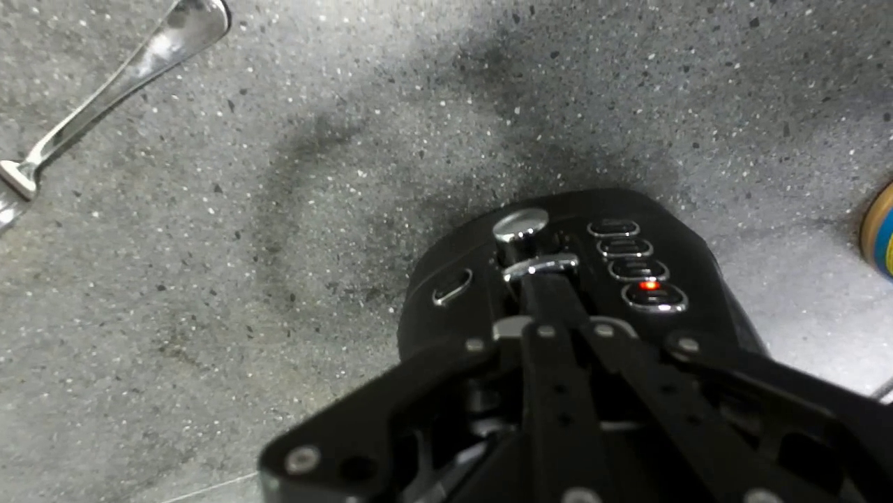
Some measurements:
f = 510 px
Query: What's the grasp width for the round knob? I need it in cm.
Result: 2.0 cm
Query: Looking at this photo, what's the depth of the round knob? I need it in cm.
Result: 20.1 cm
